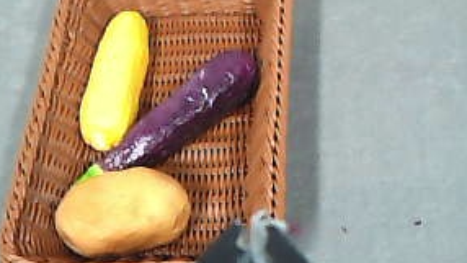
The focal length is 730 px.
Q1. Which would take more copies to span the length of a table: the potato or the basket seen at (208, 0)?
A1. the potato

Q2. From the camera's angle, does the purple eggplant head right if it's pushed away from the yellow corn?
A2. yes

Q3. With pixel rows counted downward from the top edge, which has the smaller row number, the purple eggplant or the potato?
A3. the purple eggplant

Q4. Suppose the camera faces due south. Is the potato on the west or east side of the purple eggplant?
A4. east

Q5. Which would hide a larger part of the camera image when carried close to the lens, the basket seen at (208, 0) or the potato?
A5. the basket

Q6. Which half of the frame is the better place to drop a tool that must not touch the potato, left or right?
A6. right

